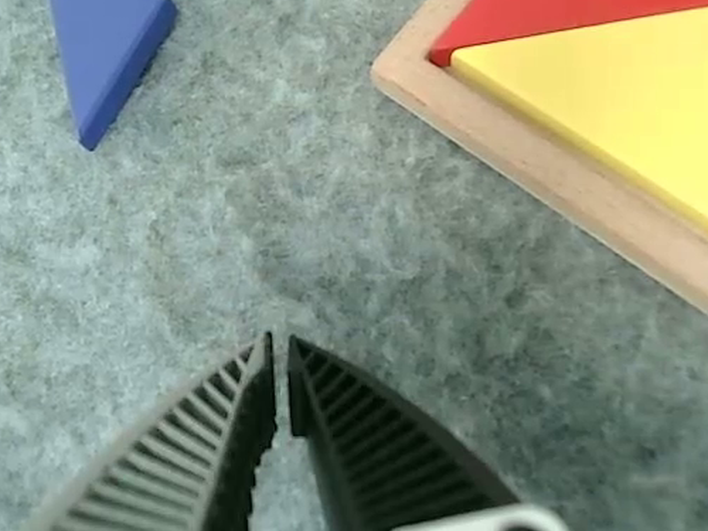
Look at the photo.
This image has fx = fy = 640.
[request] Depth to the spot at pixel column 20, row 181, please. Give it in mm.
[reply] 183
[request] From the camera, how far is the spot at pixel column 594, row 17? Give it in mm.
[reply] 150
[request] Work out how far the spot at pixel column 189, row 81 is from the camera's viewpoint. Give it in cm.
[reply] 17.9
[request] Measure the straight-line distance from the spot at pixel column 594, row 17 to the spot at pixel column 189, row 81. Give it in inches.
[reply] 4.2
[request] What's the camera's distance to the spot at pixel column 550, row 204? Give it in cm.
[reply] 15.3
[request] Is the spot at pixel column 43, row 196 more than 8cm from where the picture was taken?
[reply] Yep
